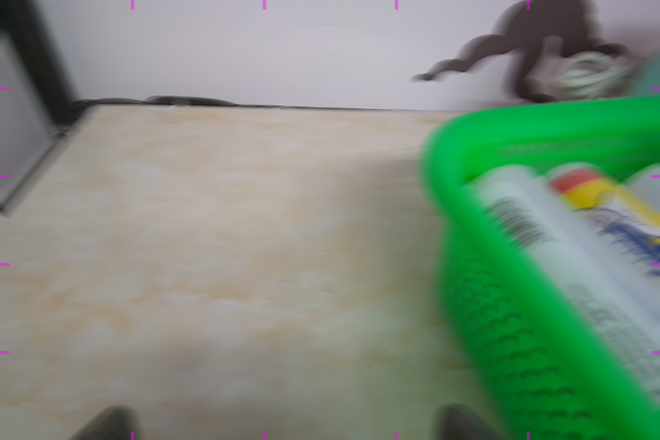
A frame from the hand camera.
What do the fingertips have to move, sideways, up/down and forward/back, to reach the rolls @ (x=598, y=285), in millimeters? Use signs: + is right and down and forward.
(119, -19, 39)

